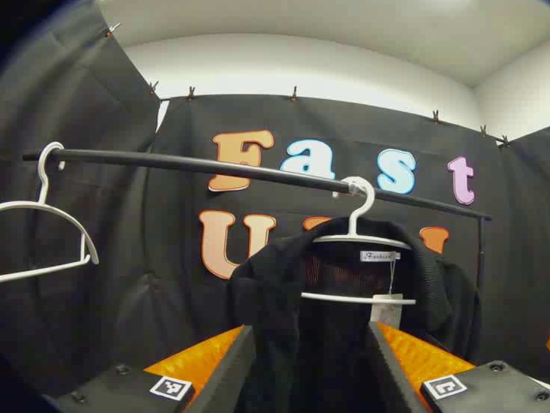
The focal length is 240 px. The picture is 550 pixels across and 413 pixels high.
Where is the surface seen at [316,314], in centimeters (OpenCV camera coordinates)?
(5.4, 17.2, 30.2)

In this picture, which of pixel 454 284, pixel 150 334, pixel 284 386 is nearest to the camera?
pixel 454 284

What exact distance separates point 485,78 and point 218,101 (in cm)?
251.6

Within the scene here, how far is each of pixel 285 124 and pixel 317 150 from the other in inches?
8.96

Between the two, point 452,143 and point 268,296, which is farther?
point 452,143

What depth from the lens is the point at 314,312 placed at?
11.94 inches

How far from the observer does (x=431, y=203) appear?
1.141ft

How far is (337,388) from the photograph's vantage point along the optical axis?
0.841 feet

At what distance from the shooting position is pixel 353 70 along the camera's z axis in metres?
1.567

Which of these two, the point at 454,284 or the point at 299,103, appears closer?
the point at 454,284

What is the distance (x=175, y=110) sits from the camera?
116.5cm

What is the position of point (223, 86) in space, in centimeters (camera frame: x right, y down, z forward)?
(-32.7, -78.9, 122.4)

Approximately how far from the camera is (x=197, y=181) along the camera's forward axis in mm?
1016

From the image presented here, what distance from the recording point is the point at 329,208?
3.057 ft

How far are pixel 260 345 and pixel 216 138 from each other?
101.7cm

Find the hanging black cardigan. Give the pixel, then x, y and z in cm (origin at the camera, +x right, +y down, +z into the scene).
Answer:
(349,350), at (9.9, 23.6, 27.6)

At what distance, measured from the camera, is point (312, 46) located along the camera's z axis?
1612 mm

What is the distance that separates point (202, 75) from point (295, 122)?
1.091 meters
